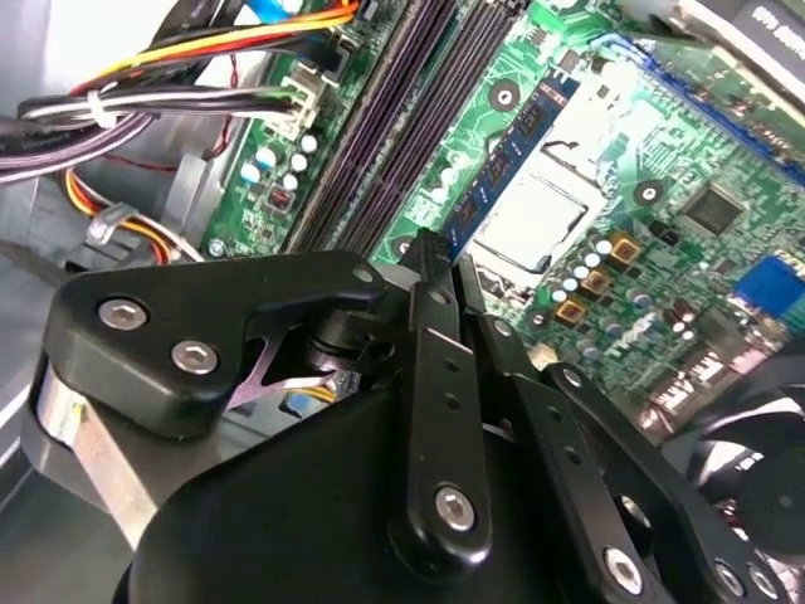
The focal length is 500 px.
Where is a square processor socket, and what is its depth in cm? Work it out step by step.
Position in the image: (549, 206)
Endpoints: (498, 273), (574, 173)
Span in pixels = √((574 − 498)² + (273 − 173)²) = 126 px
Physical span ≈ 5.3 cm
Depth = focal length × physical span ÷ span in pixels = 500 × 5.3 ÷ 126 = 21.0 cm
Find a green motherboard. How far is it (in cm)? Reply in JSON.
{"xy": [635, 302], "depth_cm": 23.6}
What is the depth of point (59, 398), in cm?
7.4
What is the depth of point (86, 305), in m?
0.07
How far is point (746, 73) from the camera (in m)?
0.12
